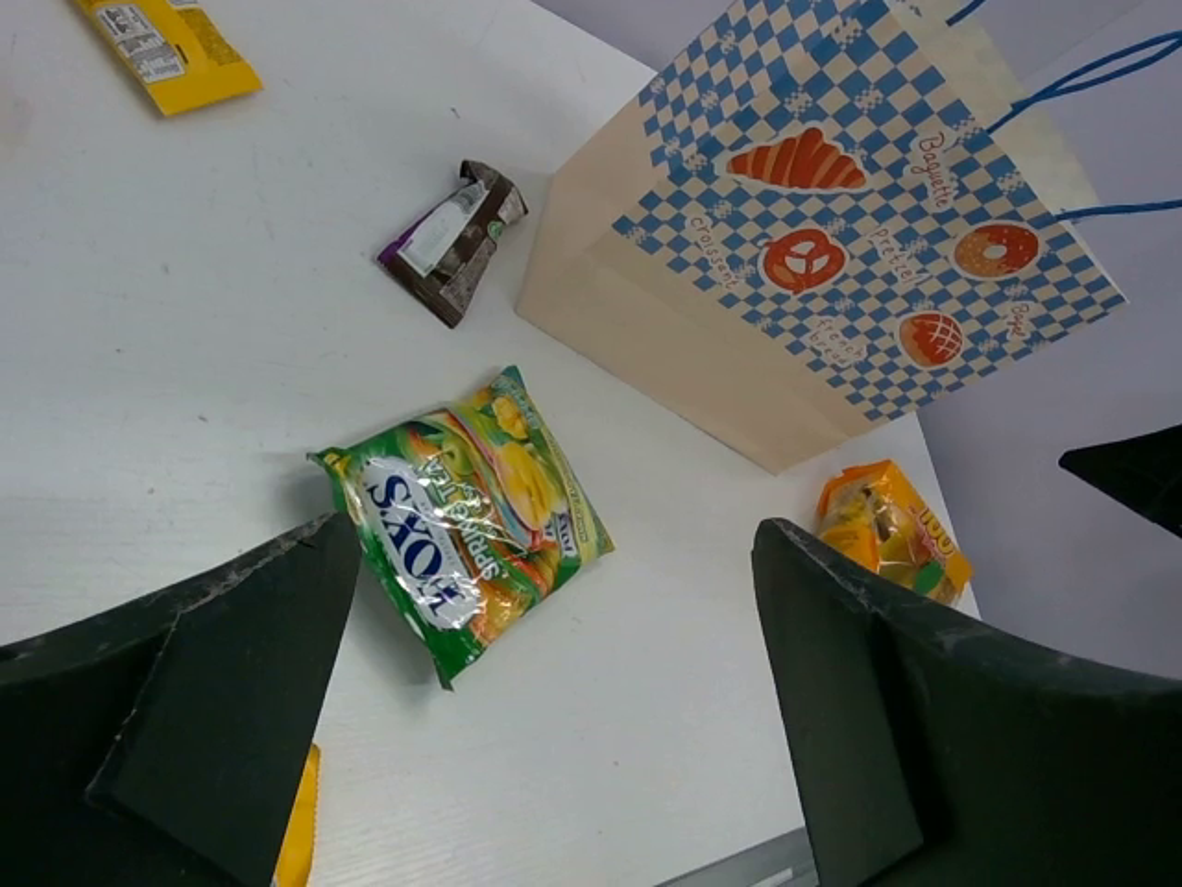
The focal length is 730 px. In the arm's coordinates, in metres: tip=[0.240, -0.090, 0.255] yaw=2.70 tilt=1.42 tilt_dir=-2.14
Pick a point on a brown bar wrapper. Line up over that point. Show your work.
Brown bar wrapper: pixel (440, 254)
Spot straight below the gripper: (227, 690)
Offset right in the image ~ 0.061 m
Offset up in the image ~ 0.267 m
Image right, in the arm's axes = (cos(yaw), sin(yaw)) = (cos(2.70), sin(2.70)) = (-0.904, 0.427)
Image up, in the arm's axes = (-sin(yaw), cos(yaw)) = (-0.427, -0.904)
Move = offset right * image right + offset up * image up = 0.061 * (-0.904, 0.427) + 0.267 * (-0.427, -0.904) = (-0.169, -0.215) m
Target = tip + move = (0.240, -0.090) + (-0.169, -0.215) = (0.071, -0.305) m
Length of the move = sqrt((-0.169)**2 + (-0.215)**2) = 0.273 m
Lined up before moving (within 0.02 m)? 0.273 >= 0.02, so no
